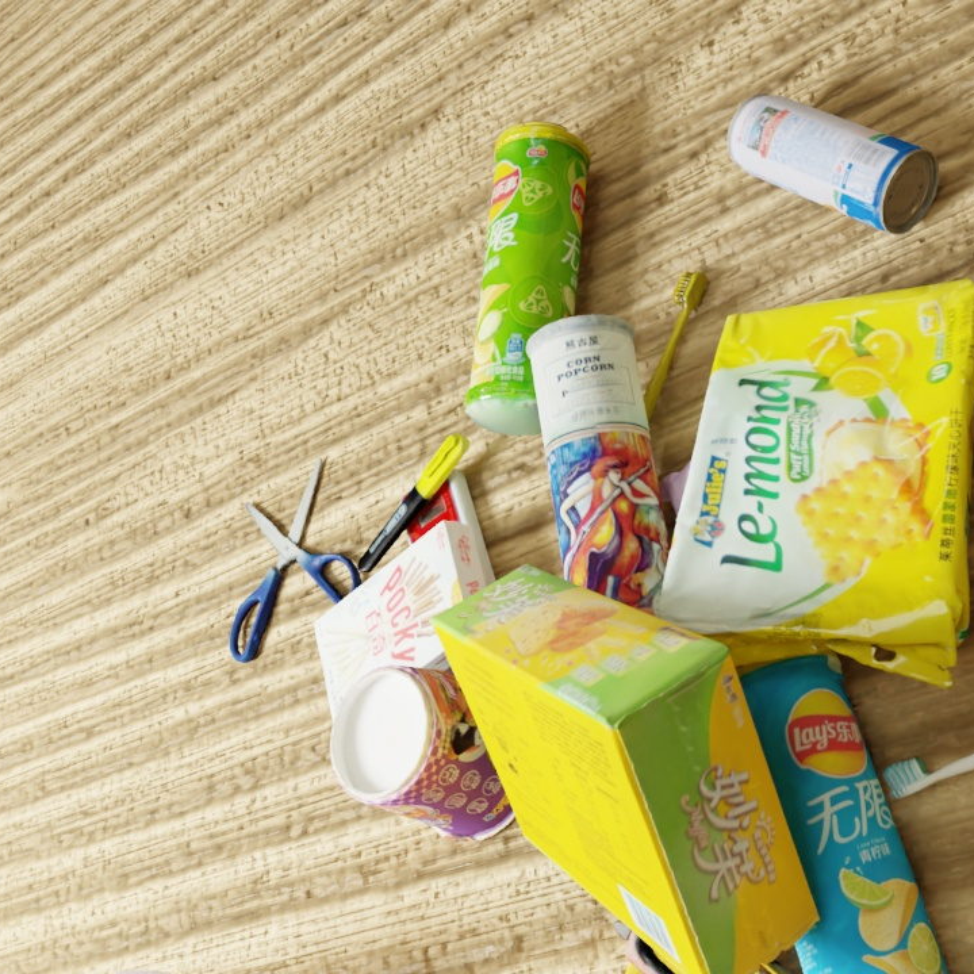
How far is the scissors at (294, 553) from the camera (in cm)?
96.9
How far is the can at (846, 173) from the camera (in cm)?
78.2
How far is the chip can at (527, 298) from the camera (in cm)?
87.9
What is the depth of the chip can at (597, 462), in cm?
76.9
